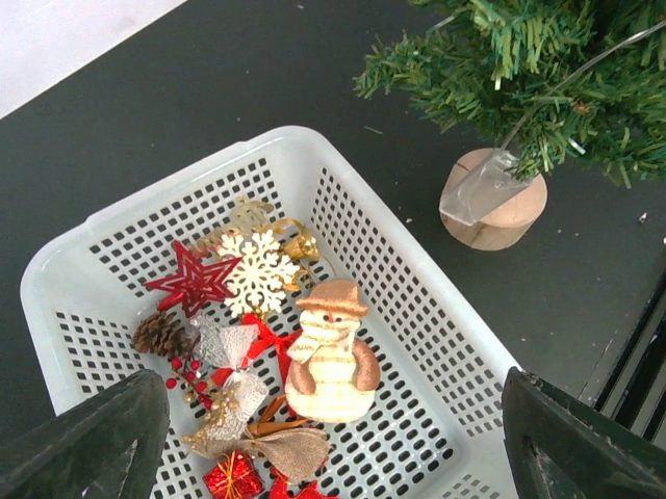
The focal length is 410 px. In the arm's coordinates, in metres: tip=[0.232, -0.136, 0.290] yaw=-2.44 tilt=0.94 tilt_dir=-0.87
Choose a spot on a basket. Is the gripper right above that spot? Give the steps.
Basket: pixel (429, 441)
Where the gripper would land: (340, 448)
Gap right in the image ≈ 0.075 m
Gap up in the image ≈ 0.006 m
Image right, in the arm's axes = (cos(yaw), sin(yaw)) = (cos(-2.44), sin(-2.44)) = (-0.764, -0.645)
Image up, in the arm's axes = (-sin(yaw), cos(yaw)) = (0.645, -0.764)
Move = gap right × image right + gap up × image up = 0.075 × (-0.764, -0.645) + 0.006 × (0.645, -0.764) = (-0.053, -0.053) m
Target = tip + move = (0.232, -0.136) + (-0.053, -0.053) = (0.179, -0.189) m
Distance to move = √((-0.053)² + (-0.053)²) = 0.075 m
Lined up (within 0.02 m)? 0.075 ≥ 0.02, so no
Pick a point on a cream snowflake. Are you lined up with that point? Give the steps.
Cream snowflake: pixel (257, 280)
Where the gripper would land: (340, 448)
Gap right in the image ≈ -0.079 m
Gap up in the image ≈ 0.142 m
Image right, in the arm's axes = (cos(yaw), sin(yaw)) = (cos(-2.44), sin(-2.44)) = (-0.764, -0.645)
Image up, in the arm's axes = (-sin(yaw), cos(yaw)) = (0.645, -0.764)
Move = gap right × image right + gap up × image up = -0.079 × (-0.764, -0.645) + 0.142 × (0.645, -0.764) = (0.152, -0.058) m
Target = tip + move = (0.232, -0.136) + (0.152, -0.058) = (0.384, -0.194) m
Distance to move = √(0.152² + (-0.058)²) = 0.163 m
Lined up (within 0.02 m)? 0.163 ≥ 0.02, so no
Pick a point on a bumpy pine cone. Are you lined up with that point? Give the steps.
Bumpy pine cone: pixel (160, 335)
Where the gripper would land: (340, 448)
Gap right in the image ≈ -0.156 m
Gap up in the image ≈ 0.086 m
Image right, in the arm's axes = (cos(yaw), sin(yaw)) = (cos(-2.44), sin(-2.44)) = (-0.764, -0.645)
Image up, in the arm's axes = (-sin(yaw), cos(yaw)) = (0.645, -0.764)
Move = gap right × image right + gap up × image up = -0.156 × (-0.764, -0.645) + 0.086 × (0.645, -0.764) = (0.175, 0.035) m
Target = tip + move = (0.232, -0.136) + (0.175, 0.035) = (0.407, -0.101) m
Distance to move = √(0.175² + 0.035²) = 0.178 m
Lined up (within 0.02 m)? 0.178 ≥ 0.02, so no
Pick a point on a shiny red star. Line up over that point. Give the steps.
Shiny red star: pixel (195, 285)
Where the gripper would land: (340, 448)
Gap right in the image ≈ -0.132 m
Gap up in the image ≈ 0.132 m
Image right, in the arm's axes = (cos(yaw), sin(yaw)) = (cos(-2.44), sin(-2.44)) = (-0.764, -0.645)
Image up, in the arm's axes = (-sin(yaw), cos(yaw)) = (0.645, -0.764)
Move = gap right × image right + gap up × image up = -0.132 × (-0.764, -0.645) + 0.132 × (0.645, -0.764) = (0.186, -0.016) m
Target = tip + move = (0.232, -0.136) + (0.186, -0.016) = (0.418, -0.152) m
Distance to move = √(0.186² + (-0.016)²) = 0.187 m
Lined up before moving (within 0.02 m)? 0.187 ≥ 0.02, so no
